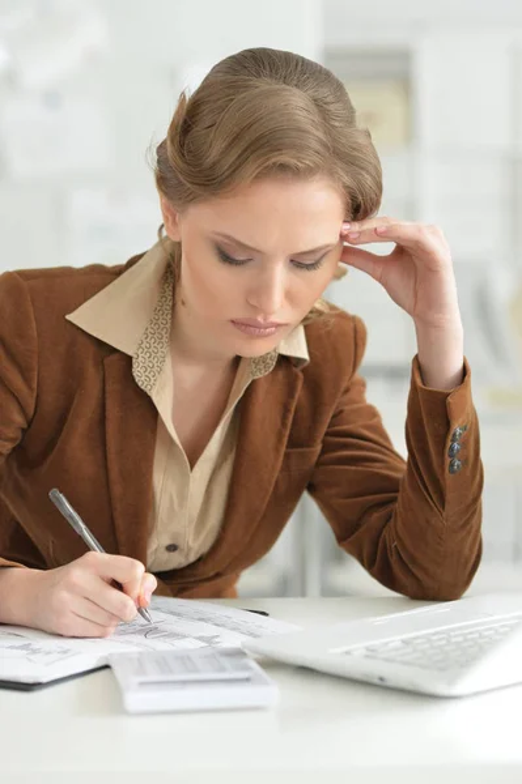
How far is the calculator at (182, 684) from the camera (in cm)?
142.4
